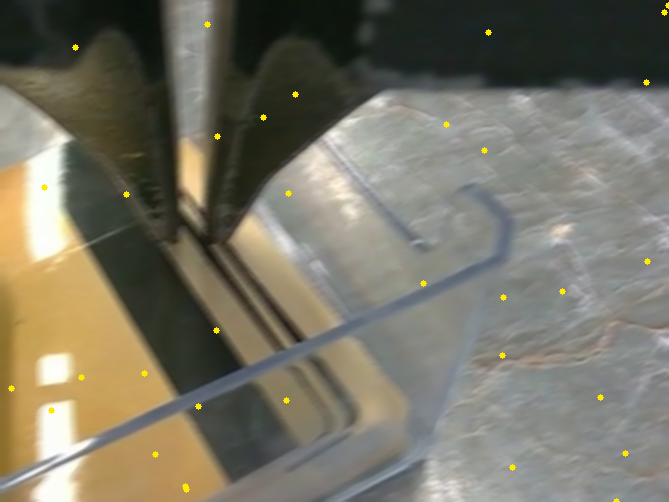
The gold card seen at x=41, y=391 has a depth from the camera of 12 cm.
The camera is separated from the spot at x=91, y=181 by 15 cm.
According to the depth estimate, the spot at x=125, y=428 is 12 cm from the camera.
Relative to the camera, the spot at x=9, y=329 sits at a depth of 13 cm.
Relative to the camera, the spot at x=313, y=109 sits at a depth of 9 cm.
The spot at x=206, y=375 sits 13 cm from the camera.
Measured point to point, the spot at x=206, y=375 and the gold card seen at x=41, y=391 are 3 cm apart.
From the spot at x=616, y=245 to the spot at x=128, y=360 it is 11 cm.
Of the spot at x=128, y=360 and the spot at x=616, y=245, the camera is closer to the spot at x=128, y=360.
